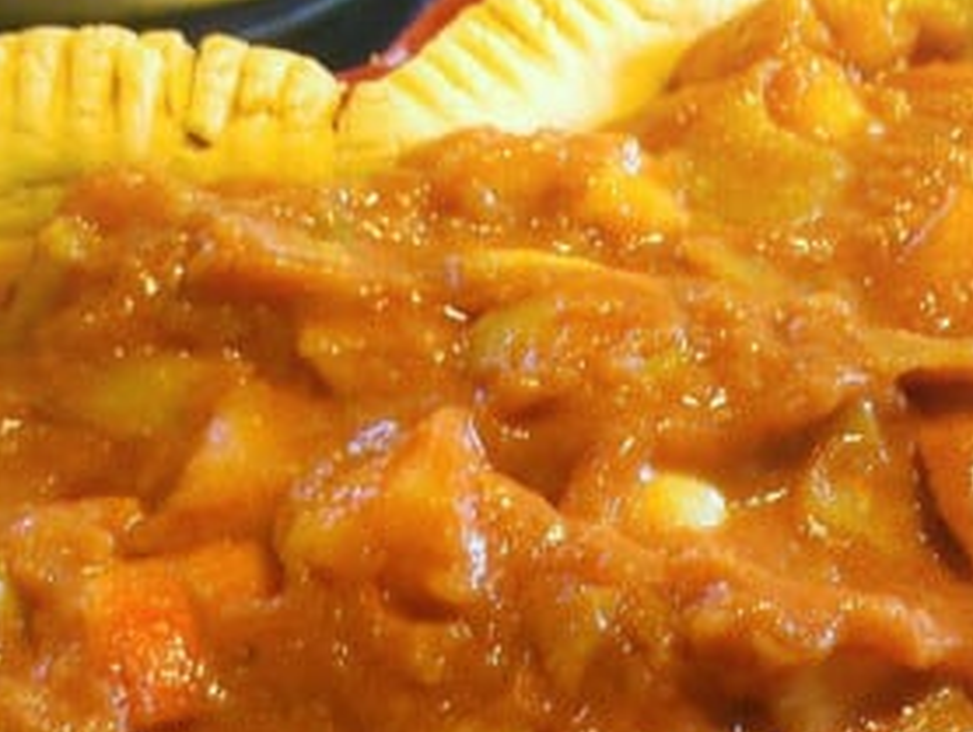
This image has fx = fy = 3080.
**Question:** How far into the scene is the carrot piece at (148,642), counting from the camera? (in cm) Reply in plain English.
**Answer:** 34.6 centimetres or so.

